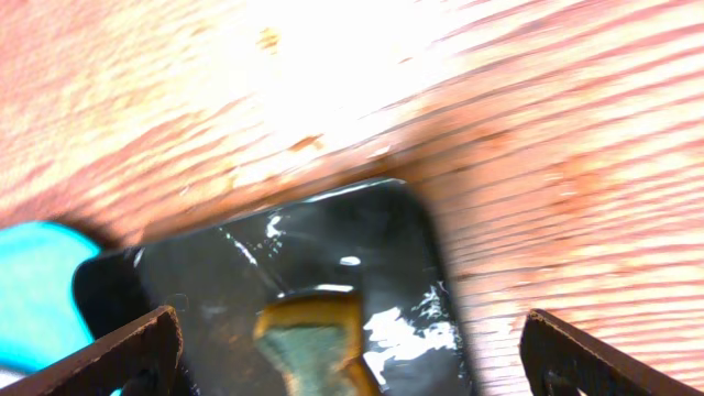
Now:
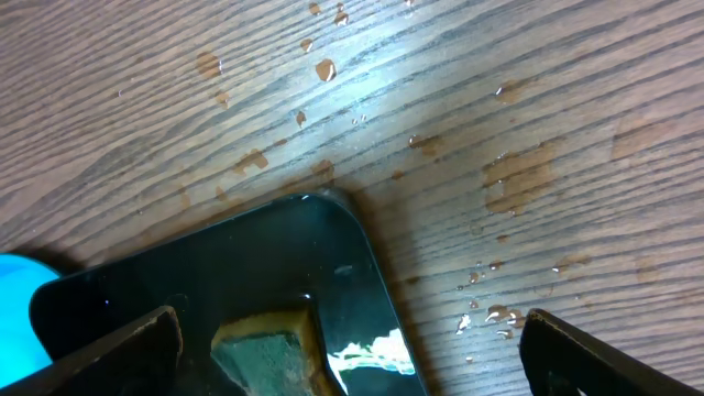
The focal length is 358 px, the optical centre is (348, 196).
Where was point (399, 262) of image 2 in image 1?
[453, 257]
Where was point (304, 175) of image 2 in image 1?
[362, 162]
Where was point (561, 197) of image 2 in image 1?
[630, 200]
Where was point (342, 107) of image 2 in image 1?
[408, 95]
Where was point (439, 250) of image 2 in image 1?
[496, 247]
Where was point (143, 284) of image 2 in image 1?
[181, 265]
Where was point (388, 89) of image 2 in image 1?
[458, 80]
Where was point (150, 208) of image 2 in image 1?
[195, 187]
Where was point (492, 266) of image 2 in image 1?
[548, 267]
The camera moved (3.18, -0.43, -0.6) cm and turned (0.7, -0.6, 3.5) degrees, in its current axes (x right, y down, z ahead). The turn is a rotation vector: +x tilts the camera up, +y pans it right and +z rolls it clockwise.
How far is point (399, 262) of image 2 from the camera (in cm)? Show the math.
Match in image 1: (453, 257)
Lens distortion: small
Corrected for the turn = (453, 257) rotated by (-0.7, 0.6, -3.5) degrees = (461, 255)
Disparity in x = 461 - 399 = 62 px
Pixels from centre = 461 - 348 = 113 px
Depth = (focal length * move right - pixels from centre * move ahead) / disparity = (358 * 3.18 - 113 * (-0.6)) / 62 = (1138.44 - (-67.8)) / 62 = 1206.24 / 62 = 19.5 cm
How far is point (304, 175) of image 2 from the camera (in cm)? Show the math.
Match in image 1: (362, 162)
Lens distortion: small
Corrected for the turn = (362, 162) rotated by (-0.7, 0.6, -3.5) degrees = (364, 165)
Disparity in x = 364 - 304 = 60 px
Pixels from centre = 364 - 348 = 16 px
Depth = (focal length * move right - pixels from centre * move ahead) / disparity = (358 * 3.18 - 16 * (-0.6)) / 60 = (1138.44 - (-9.6)) / 60 = 1148.04 / 60 = 19.1 cm
